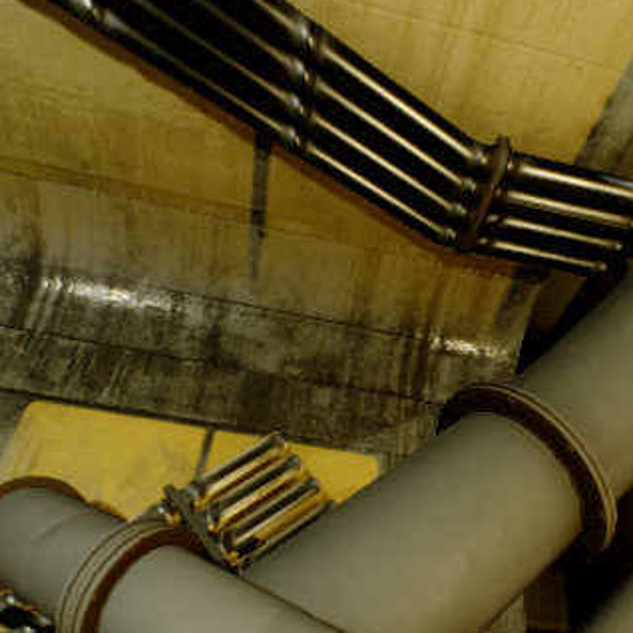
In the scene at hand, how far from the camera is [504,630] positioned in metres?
2.05

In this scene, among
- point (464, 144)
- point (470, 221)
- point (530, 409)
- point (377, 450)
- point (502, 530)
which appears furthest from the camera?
point (377, 450)

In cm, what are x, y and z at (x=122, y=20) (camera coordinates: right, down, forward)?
(-53, -82, 197)

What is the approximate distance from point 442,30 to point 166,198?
1.19 m

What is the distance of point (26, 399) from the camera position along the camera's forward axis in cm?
242

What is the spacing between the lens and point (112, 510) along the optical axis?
218 cm

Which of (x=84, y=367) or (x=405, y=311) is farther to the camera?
(x=405, y=311)

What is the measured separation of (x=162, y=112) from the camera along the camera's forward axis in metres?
2.28

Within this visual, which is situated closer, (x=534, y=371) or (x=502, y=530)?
(x=502, y=530)

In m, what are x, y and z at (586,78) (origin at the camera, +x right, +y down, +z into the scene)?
(0.83, -0.71, 1.96)

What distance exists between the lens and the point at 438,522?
1.50 meters

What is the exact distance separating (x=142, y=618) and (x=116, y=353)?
1.56 m

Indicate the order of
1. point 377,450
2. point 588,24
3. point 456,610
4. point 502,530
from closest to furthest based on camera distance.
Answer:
point 456,610 < point 502,530 < point 588,24 < point 377,450

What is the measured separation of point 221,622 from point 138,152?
1.77 m

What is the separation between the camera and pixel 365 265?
2.64 meters

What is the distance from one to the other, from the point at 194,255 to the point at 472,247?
1116mm

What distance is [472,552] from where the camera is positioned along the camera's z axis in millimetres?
1479

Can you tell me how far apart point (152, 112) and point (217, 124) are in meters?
0.22

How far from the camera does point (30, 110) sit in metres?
2.36

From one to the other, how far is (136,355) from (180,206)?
1.99 feet

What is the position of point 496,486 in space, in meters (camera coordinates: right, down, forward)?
(0.47, 0.45, 1.59)

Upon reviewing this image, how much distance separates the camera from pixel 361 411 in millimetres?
2567

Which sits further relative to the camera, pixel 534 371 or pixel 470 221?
pixel 470 221
